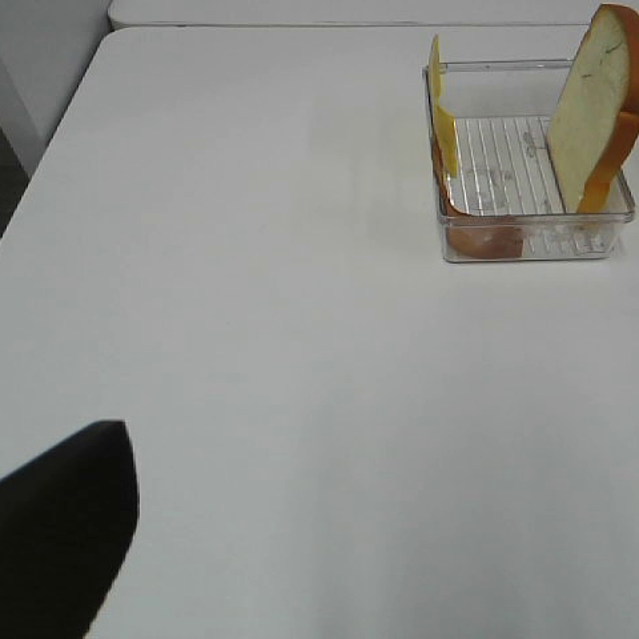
Say whether the bread at (605, 99) is less than 70 cm from the pincer tips.
yep

